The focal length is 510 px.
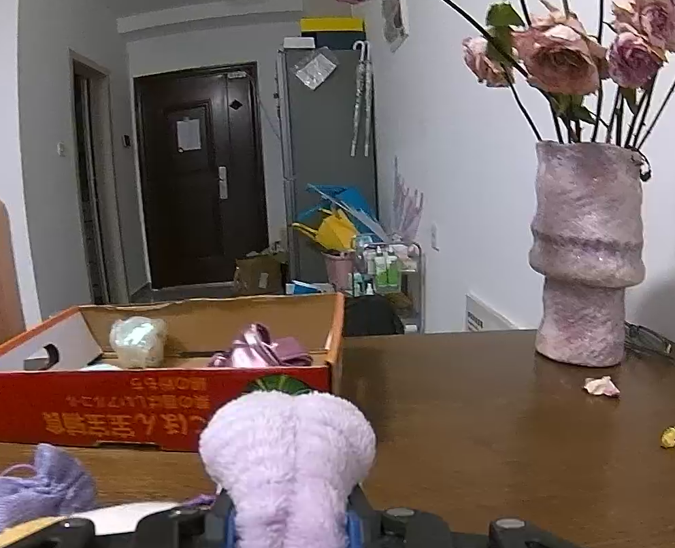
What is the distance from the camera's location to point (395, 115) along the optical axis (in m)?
2.409

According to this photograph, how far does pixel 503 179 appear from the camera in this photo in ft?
4.078

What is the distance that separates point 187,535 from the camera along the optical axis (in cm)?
8.8

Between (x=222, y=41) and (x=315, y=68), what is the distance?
78.84 inches

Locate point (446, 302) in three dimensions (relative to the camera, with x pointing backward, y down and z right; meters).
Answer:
(-1.802, 0.094, 0.391)

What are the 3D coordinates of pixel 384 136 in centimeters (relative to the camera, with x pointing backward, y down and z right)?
(-273.6, -76.8, 26.3)

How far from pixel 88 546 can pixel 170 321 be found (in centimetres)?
51.2

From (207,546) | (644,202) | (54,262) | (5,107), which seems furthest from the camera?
(54,262)

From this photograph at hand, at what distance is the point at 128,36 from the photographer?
417.3 cm

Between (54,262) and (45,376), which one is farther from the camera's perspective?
(54,262)

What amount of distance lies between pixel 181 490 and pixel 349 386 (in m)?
0.210

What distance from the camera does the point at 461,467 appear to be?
0.327m

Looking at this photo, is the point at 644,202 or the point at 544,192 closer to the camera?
the point at 544,192

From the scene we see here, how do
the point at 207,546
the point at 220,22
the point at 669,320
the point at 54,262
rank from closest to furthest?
the point at 207,546 < the point at 669,320 < the point at 54,262 < the point at 220,22

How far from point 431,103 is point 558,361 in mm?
1488

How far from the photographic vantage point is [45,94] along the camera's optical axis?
2.656m

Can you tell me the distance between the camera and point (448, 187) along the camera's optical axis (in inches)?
67.22

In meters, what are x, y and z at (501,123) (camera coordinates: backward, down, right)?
(-1.220, -0.398, 0.419)

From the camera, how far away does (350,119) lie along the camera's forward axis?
2977mm

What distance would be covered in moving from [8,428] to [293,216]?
2.749 meters

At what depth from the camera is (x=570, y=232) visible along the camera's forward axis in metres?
0.484

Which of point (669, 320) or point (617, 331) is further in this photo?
point (669, 320)

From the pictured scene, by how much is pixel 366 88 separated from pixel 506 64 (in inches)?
104.08
